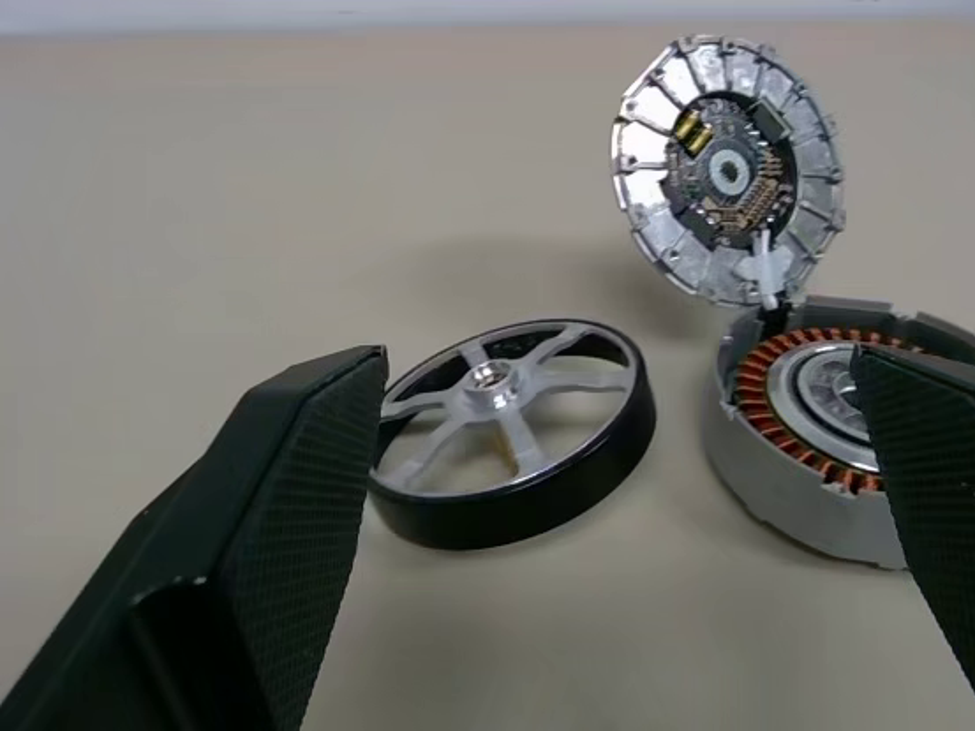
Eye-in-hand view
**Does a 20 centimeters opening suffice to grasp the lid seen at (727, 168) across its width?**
Yes

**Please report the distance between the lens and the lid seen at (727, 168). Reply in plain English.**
The range from the camera to the lid seen at (727, 168) is 23.5 centimeters.

